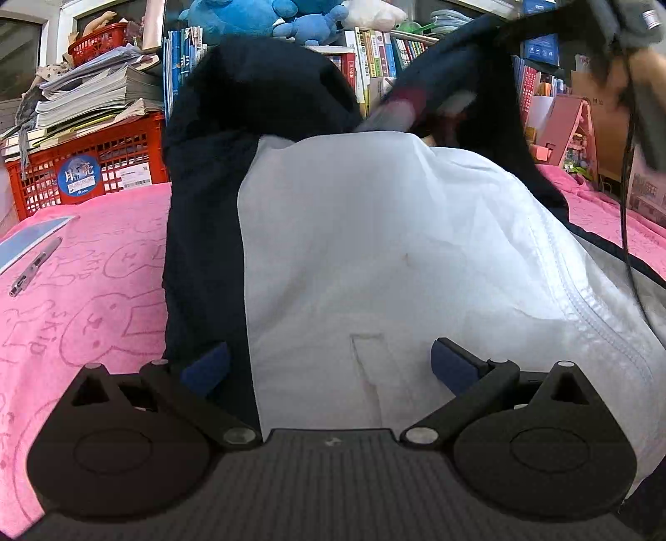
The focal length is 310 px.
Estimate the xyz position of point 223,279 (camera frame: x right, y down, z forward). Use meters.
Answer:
(-0.051, 0.004, 0.142)

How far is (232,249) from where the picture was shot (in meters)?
0.148

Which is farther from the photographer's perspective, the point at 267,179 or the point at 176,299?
the point at 267,179

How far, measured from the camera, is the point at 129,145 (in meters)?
0.411

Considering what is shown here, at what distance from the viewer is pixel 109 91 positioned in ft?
1.025

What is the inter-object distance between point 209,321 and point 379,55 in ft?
2.071

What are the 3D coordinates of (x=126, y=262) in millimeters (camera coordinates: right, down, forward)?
(-184, -8, 235)

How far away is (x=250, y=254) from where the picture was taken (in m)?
0.149

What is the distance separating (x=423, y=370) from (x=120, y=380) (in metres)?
0.119

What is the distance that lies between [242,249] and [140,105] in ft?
1.202

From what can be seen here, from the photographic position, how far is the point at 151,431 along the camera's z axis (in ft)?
0.176

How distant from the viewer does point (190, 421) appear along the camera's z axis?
0.205ft

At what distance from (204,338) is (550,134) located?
0.792 m

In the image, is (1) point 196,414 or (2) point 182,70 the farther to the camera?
(2) point 182,70

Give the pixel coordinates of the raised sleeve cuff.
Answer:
(410, 104)

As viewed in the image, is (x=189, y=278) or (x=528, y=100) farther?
(x=528, y=100)

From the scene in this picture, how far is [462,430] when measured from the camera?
61 mm

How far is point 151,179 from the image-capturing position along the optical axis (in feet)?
1.480
